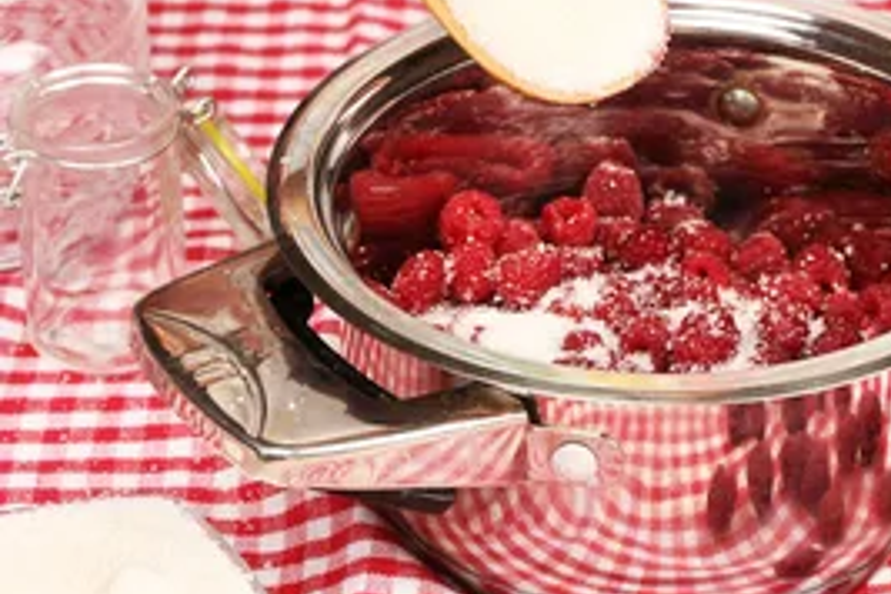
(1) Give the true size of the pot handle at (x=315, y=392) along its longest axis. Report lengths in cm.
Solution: 10.9
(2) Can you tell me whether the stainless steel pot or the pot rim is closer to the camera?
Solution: stainless steel pot
